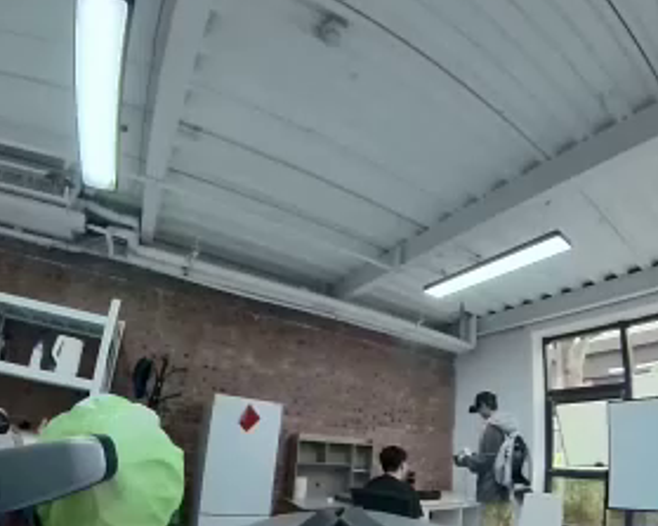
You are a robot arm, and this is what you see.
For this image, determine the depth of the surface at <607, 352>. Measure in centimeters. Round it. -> 315
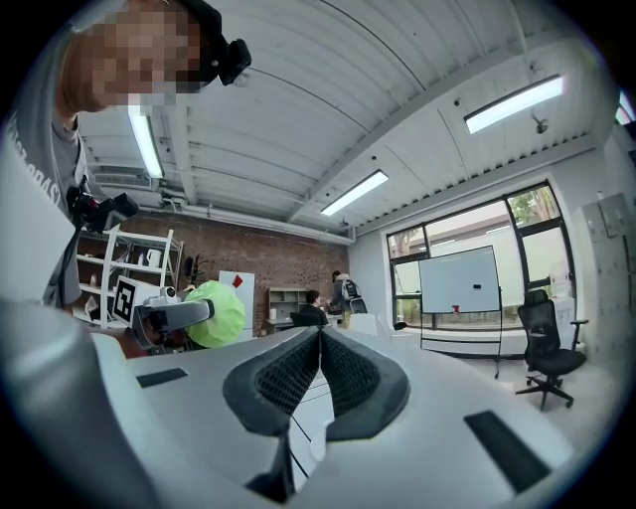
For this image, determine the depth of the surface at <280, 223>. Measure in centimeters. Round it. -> 295
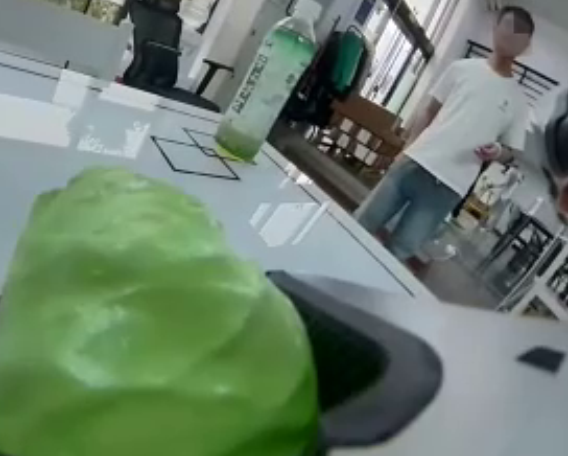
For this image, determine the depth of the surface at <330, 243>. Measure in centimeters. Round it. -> 38
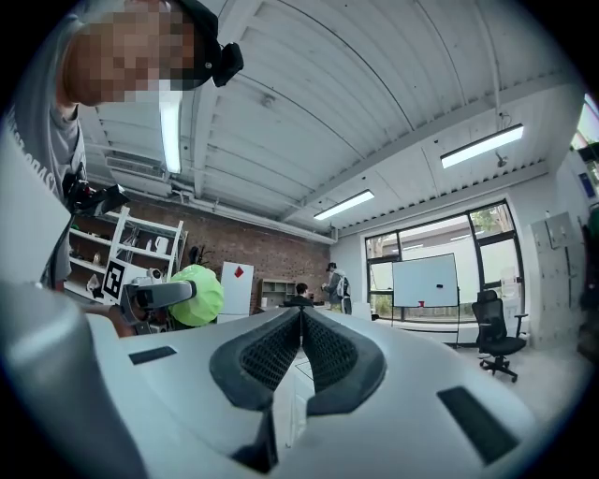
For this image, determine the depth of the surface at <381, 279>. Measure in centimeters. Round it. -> 344
